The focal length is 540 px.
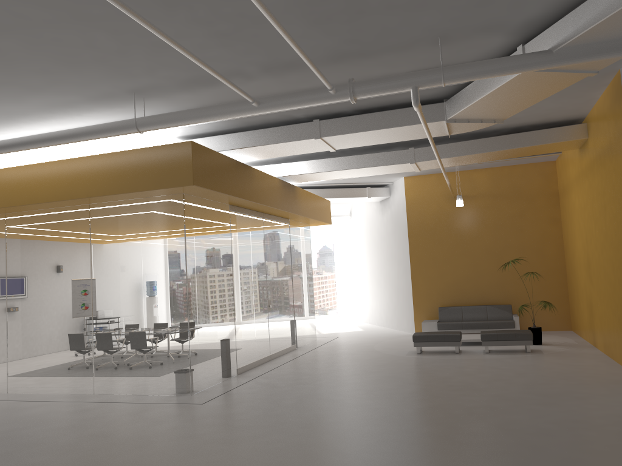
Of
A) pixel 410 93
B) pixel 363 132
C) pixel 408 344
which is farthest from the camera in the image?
pixel 408 344

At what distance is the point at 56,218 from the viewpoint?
9.64m

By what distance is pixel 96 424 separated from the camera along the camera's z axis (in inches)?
281

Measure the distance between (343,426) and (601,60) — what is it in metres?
5.25

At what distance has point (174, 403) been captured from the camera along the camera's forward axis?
813 cm

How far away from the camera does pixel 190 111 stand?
7278 mm

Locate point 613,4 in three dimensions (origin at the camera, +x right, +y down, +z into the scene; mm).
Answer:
(2855, -2161, 5090)

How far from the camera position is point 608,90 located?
331 inches

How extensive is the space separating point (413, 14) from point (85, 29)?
345 centimetres

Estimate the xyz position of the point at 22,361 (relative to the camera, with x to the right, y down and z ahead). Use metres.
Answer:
(-5.19, 2.31, 9.68)

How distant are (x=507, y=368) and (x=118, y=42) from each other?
795cm

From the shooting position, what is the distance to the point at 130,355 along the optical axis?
902 cm

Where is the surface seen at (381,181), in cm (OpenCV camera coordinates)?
(209, -155, 1602)

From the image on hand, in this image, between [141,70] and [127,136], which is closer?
[141,70]

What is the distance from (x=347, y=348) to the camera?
42.9ft

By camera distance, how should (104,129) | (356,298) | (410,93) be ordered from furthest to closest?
(356,298), (410,93), (104,129)

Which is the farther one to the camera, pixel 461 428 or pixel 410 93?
pixel 410 93

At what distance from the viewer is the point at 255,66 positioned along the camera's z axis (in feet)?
22.5

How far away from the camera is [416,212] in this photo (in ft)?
50.5

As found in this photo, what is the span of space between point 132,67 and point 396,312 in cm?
1182

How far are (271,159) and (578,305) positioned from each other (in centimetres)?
799

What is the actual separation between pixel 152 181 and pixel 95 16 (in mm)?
3407

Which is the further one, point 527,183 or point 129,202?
point 527,183
